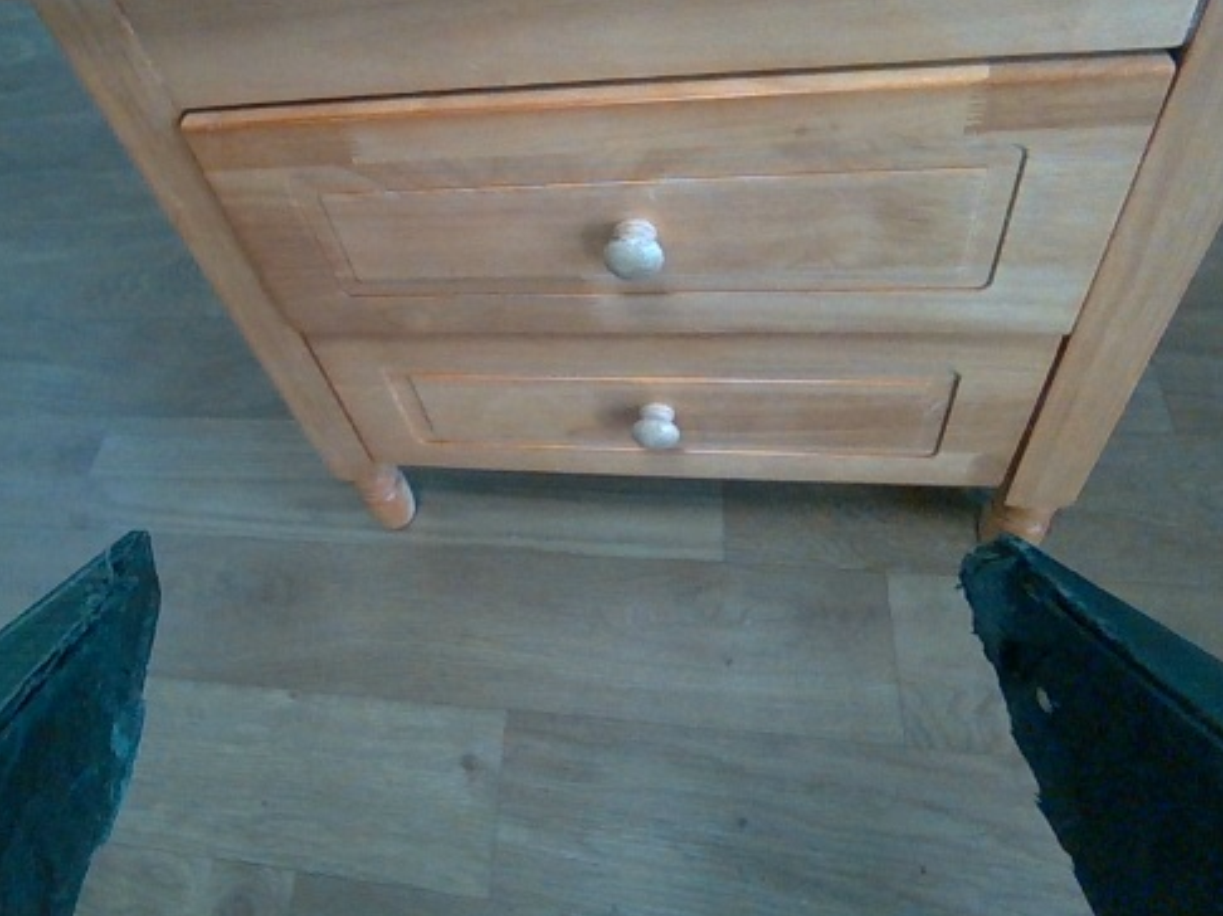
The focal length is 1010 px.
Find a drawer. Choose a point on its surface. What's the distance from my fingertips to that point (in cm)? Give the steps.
Where the fingertips would meet: pixel (543, 558), depth: about 10.0 cm
Drawer: pixel (934, 200), depth: about 38.9 cm
Ahead = object depth - fingertip depth = 38.9 - 10.0 = 28.9 cm
Right of the fingertips: about 17.5 cm
Down from the fingertips: about -7.5 cm
Straight-line distance = sqrt(ahead^2 + right^2 + down^2) = sqrt(28.9^2 + 17.5^2 + (-7.5)^2) = 34.6 cm
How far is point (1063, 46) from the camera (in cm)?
33.4
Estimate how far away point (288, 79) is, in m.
0.408
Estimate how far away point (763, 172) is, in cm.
39.3
